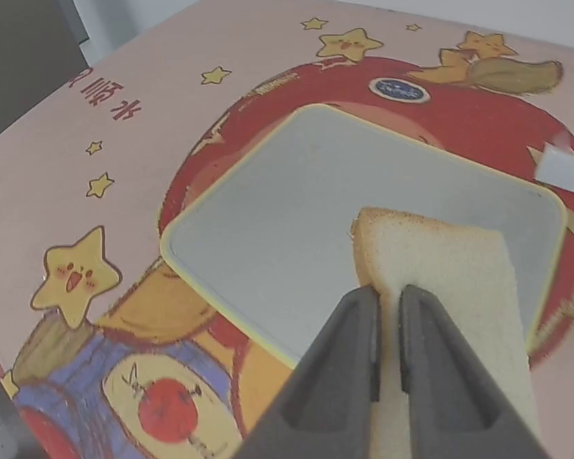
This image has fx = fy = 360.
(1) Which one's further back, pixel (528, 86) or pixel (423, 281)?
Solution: Pixel (528, 86).
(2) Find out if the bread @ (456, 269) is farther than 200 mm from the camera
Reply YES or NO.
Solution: NO.
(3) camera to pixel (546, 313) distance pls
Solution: Approx. 192 mm.
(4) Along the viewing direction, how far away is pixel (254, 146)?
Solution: Approx. 327 mm.
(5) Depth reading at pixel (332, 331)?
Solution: Approx. 82 mm.
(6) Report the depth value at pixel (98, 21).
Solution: Approx. 1033 mm.
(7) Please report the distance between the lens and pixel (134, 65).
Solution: Approx. 465 mm.
